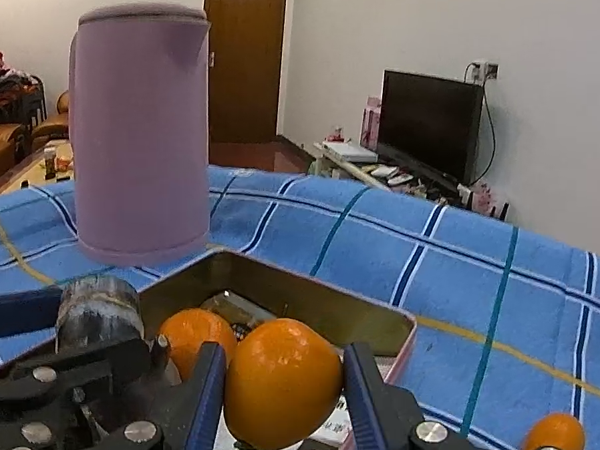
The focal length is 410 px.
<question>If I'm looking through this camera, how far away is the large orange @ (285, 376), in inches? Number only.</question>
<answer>4</answer>
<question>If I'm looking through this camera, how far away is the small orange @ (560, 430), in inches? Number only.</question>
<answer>7</answer>
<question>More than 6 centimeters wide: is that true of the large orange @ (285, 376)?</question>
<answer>no</answer>
